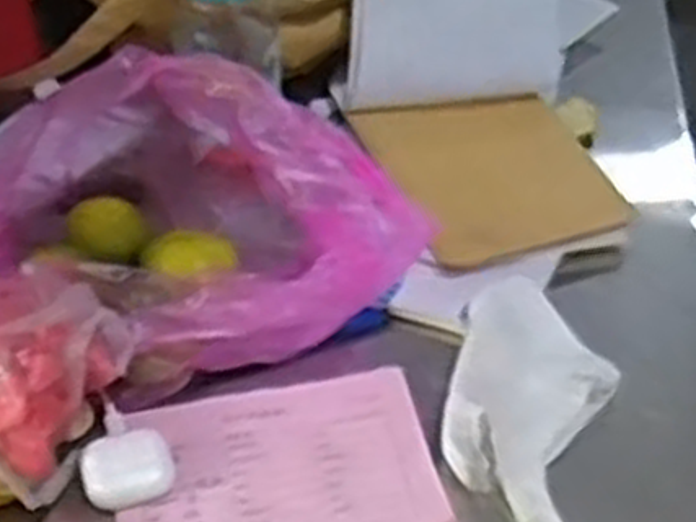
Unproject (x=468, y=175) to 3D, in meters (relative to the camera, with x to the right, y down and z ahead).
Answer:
(0.083, -0.059, 0.864)

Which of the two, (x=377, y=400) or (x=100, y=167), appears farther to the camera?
(x=100, y=167)

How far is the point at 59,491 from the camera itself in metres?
0.68

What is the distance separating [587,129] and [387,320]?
0.25m

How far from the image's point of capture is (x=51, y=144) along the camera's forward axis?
2.489ft

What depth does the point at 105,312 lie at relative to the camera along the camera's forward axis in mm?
688

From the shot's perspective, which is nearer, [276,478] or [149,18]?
[276,478]

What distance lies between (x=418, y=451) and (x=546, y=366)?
0.09 metres

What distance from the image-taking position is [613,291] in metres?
0.80

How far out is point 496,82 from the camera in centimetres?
93.7

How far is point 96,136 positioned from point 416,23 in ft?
0.84

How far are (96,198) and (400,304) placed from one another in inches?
8.42

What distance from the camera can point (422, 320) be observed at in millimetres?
772

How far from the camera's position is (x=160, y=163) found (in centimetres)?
85.2

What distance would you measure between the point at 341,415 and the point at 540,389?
0.373ft

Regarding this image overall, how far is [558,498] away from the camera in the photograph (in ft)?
2.17

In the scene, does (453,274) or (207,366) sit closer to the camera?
(207,366)

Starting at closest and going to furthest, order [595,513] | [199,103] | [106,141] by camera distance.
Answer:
[595,513] → [199,103] → [106,141]

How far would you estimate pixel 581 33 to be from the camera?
3.441ft

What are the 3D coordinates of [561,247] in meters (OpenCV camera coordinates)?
(0.140, -0.009, 0.822)

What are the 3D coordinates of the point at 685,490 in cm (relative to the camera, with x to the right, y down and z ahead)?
(17.9, 12.2, 66.4)

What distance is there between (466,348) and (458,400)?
0.05 m

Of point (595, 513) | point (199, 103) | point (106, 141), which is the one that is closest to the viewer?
point (595, 513)
